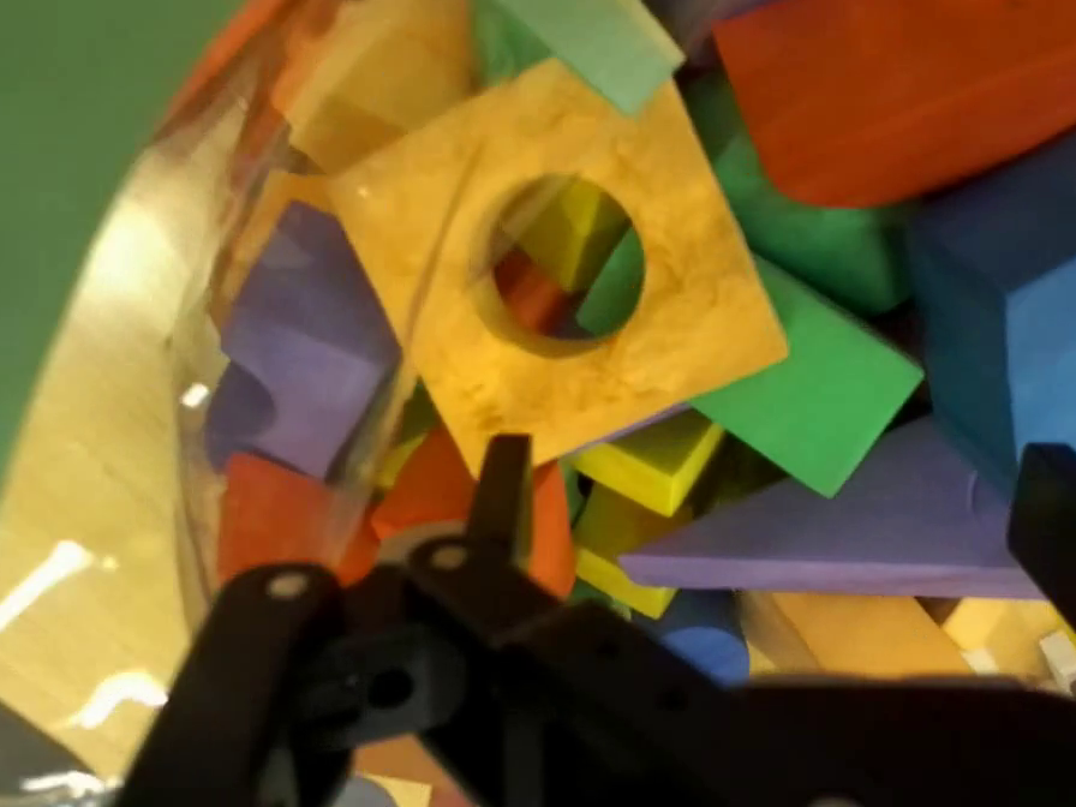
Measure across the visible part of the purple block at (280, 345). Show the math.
True size ≈ 3.7 cm
Opposite edges: (228, 317), (373, 396)
Size in the image = √((373 − 228)² + (396 − 317)²) = 165 px
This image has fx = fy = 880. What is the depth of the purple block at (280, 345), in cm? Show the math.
Depth = focal length × true size / size in the image = 880 × 3.7 / 165 = 19.7 cm
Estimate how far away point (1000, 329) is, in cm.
18.1
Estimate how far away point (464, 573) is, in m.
0.110
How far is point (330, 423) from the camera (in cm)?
21.9
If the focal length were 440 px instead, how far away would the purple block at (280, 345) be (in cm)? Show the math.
Depth = focal length × true size / size in the image = 440 × 3.7 / 165 = 9.9 cm
